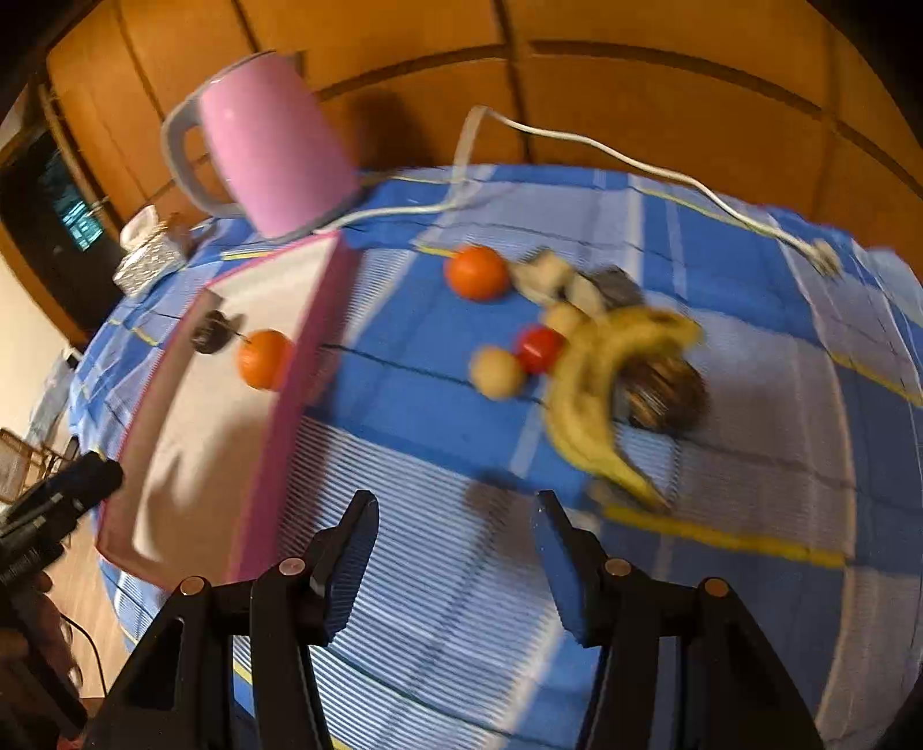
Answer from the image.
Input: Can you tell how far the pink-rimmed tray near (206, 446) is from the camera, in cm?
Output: ~21.2 centimeters.
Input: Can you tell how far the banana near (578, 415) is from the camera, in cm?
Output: ~15.2 centimeters.
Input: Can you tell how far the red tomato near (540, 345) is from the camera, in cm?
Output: ~18.0 centimeters.
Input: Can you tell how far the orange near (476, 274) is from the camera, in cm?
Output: ~21.0 centimeters.
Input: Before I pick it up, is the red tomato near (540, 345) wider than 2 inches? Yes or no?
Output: No.
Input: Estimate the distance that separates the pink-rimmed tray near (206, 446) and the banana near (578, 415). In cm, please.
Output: ~24.5 centimeters.
